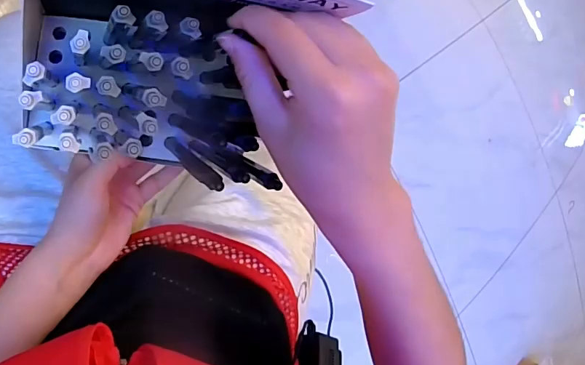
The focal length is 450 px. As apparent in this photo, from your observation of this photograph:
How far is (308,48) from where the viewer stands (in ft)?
0.617

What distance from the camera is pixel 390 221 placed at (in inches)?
9.15

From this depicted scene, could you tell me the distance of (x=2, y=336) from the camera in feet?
0.848

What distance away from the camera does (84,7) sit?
25.9cm

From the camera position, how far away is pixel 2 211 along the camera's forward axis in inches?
13.25

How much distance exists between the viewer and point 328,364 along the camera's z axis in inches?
19.55

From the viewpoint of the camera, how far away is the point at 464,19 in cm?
144.0
